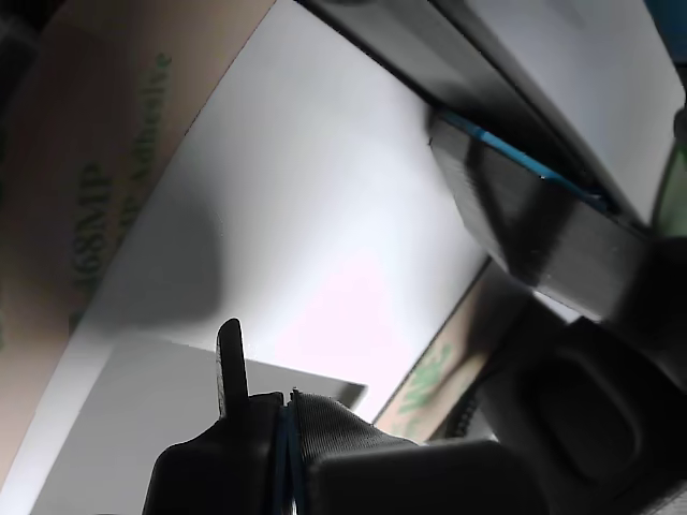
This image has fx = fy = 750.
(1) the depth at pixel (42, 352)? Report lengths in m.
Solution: Its depth is about 0.119 m.
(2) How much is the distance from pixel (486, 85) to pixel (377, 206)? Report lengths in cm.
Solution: Straight line: 3.8 cm.
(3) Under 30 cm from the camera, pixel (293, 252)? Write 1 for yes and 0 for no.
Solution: 1
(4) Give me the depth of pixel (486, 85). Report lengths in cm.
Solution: Looks like 13.2 cm.
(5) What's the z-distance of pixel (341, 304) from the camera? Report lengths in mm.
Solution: 166 mm.
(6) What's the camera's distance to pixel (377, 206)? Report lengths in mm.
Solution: I'd estimate 157 mm.
